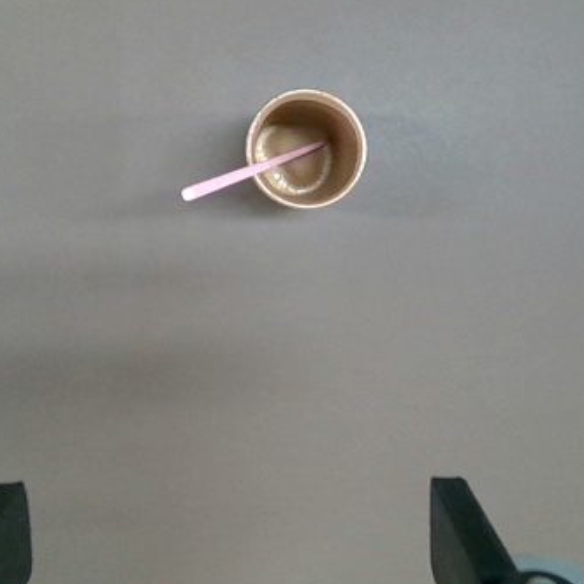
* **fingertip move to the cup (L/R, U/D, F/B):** Right by 1 in; up by 5 in; forward by 15 in.
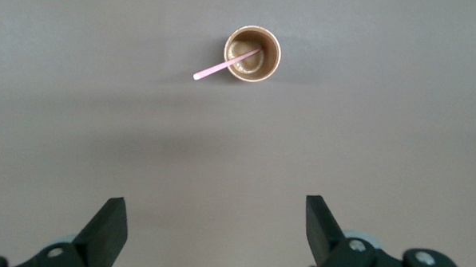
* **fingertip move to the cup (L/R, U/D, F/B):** Right by 2 in; up by 2 in; forward by 15 in.
